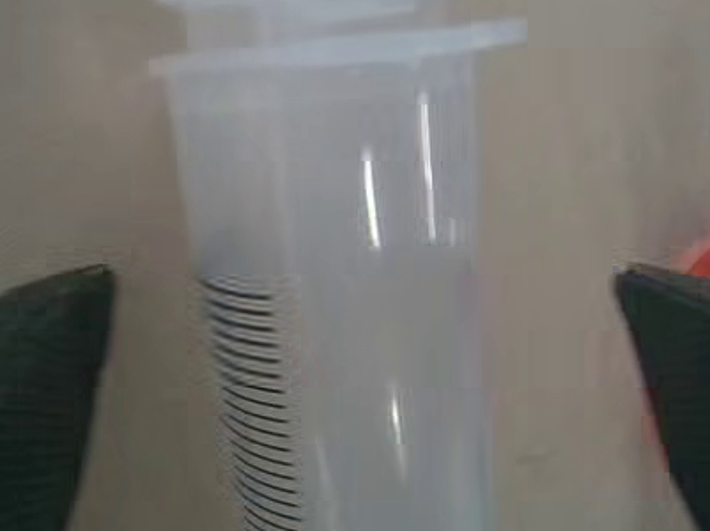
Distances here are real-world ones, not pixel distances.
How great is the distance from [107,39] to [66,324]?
0.129 feet

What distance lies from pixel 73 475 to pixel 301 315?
3.2 cm

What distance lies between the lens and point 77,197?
89 millimetres

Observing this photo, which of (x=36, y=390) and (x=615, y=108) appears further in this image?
(x=615, y=108)

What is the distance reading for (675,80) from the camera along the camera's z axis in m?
0.162

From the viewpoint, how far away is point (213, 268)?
0.080 m

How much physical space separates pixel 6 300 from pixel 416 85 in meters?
0.056

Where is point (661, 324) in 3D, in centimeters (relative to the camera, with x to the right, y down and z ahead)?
(3.9, 0.8, 9.2)

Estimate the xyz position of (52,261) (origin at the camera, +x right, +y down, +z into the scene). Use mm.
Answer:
(-39, -1, 87)

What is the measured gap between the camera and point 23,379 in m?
0.068

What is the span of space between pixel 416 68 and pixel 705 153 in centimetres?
11.6

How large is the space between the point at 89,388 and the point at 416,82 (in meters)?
0.055

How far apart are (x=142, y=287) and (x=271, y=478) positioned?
30 millimetres

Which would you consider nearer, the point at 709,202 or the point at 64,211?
the point at 64,211

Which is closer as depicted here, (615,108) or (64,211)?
(64,211)

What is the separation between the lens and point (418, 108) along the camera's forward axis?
0.087 meters

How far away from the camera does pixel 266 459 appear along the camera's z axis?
8.3cm

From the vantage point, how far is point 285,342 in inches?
3.26

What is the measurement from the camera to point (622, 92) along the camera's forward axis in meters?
0.150

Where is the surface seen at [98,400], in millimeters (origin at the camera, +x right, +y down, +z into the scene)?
(-33, 17, 87)

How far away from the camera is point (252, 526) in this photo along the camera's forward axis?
0.283ft
